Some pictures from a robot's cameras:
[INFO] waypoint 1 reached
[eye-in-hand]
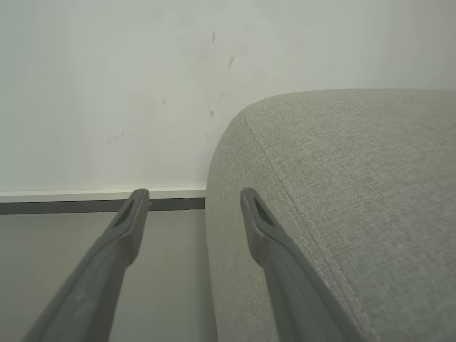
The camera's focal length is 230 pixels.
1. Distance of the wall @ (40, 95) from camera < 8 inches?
no
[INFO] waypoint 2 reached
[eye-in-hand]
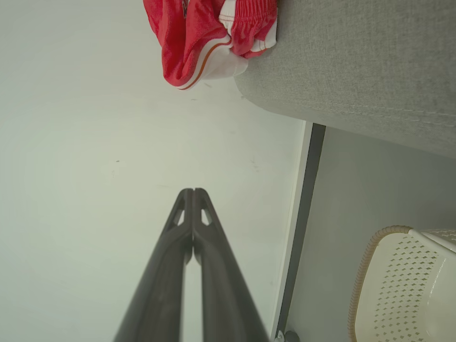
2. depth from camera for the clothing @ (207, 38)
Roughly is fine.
about 10 inches
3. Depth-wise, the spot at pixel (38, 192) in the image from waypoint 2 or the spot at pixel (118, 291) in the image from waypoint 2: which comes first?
the spot at pixel (38, 192) in the image from waypoint 2
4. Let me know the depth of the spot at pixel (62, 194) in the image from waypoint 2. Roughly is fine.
about 23 inches
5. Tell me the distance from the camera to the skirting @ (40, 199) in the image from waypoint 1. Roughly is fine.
about 19 inches
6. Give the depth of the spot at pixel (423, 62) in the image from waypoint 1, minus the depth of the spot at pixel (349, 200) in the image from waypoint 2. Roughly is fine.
-7 inches
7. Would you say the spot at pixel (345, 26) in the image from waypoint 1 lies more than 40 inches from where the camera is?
no
